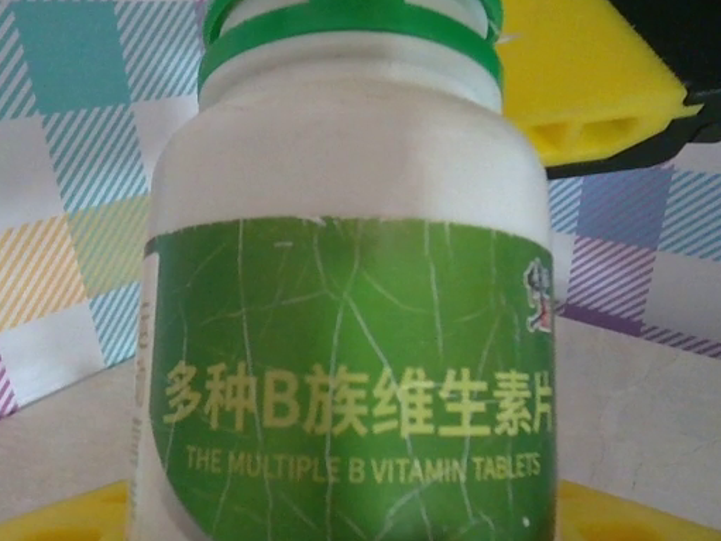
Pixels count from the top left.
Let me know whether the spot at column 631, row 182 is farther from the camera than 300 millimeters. Yes.
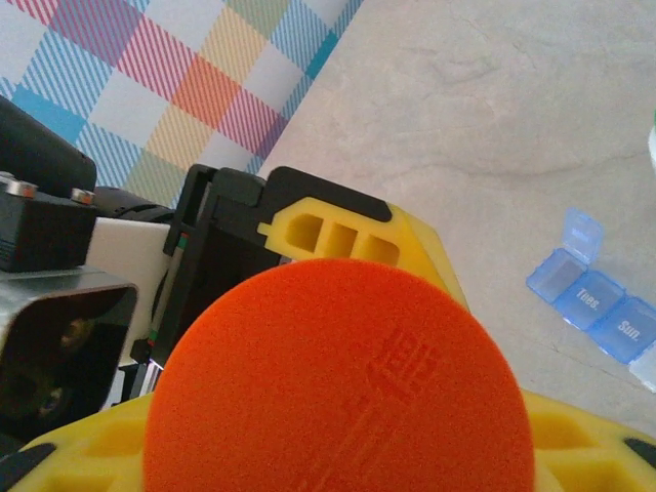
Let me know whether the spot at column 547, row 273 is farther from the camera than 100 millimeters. Yes.
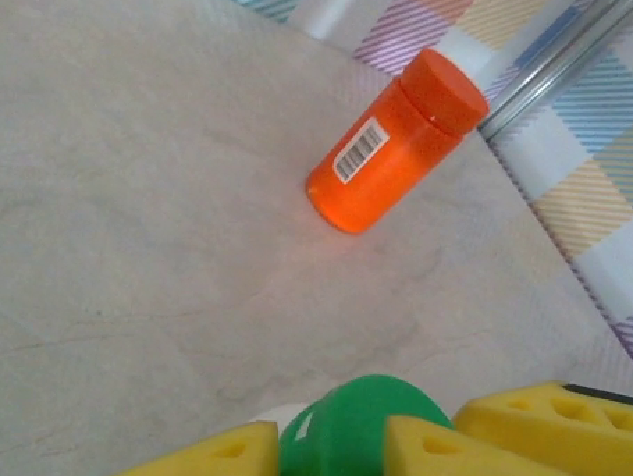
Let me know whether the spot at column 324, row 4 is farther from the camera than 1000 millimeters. No.
